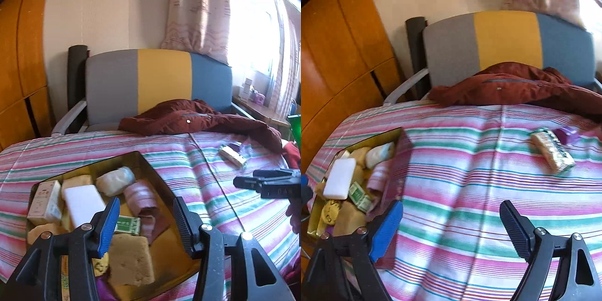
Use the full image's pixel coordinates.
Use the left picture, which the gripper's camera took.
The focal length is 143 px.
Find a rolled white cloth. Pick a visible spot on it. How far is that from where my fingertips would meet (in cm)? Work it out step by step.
Where the fingertips would meet: at (146, 199), depth ≈ 13.1 cm
Rolled white cloth: at (116, 178), depth ≈ 27.3 cm
Forward = object depth − fingertip depth = 27.3 − 13.1 = 14.2 cm
Right of the fingertips ≈ -5.9 cm
Down from the fingertips ≈ -0.2 cm
Distance = √(forward² + right² + down²) = √(14.2² + (-5.9)² + (-0.2)²) = 15.4 cm
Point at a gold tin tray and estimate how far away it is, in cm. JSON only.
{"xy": [159, 182], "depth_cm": 27.0}
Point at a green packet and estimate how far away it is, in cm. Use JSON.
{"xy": [127, 225], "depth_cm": 21.1}
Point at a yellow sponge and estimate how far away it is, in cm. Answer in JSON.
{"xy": [129, 259], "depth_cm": 15.9}
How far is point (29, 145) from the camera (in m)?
0.454
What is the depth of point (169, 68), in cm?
80.7
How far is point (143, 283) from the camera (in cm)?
13.4
